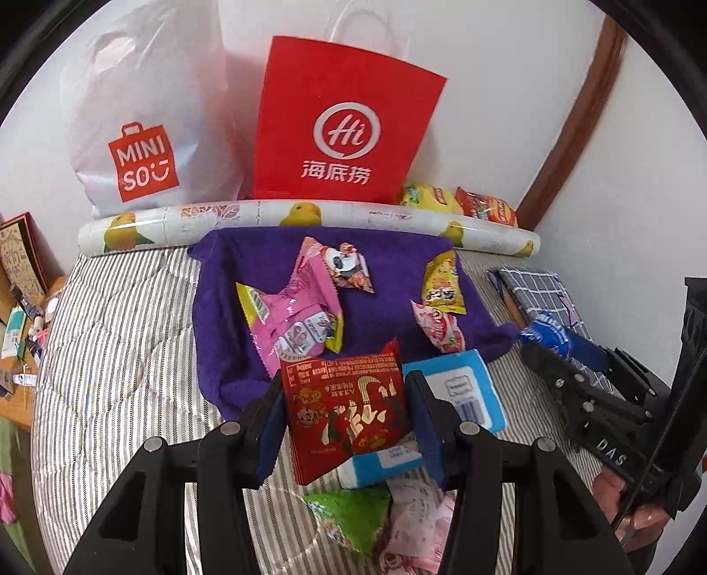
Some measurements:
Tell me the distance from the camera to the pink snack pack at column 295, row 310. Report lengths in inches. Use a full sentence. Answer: The camera is 8.8 in from the pink snack pack at column 295, row 310.
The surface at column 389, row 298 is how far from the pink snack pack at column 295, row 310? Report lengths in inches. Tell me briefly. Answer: I'd say 6.0 in.
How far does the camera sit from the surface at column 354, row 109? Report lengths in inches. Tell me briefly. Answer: Maybe 10.5 in.
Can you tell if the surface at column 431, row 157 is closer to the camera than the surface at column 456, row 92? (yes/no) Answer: no
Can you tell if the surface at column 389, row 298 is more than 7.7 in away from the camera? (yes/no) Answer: yes
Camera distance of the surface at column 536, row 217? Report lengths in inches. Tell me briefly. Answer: I'd estimate 23.5 in.
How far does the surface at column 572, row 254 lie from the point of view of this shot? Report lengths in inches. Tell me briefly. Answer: I'd say 20.3 in.
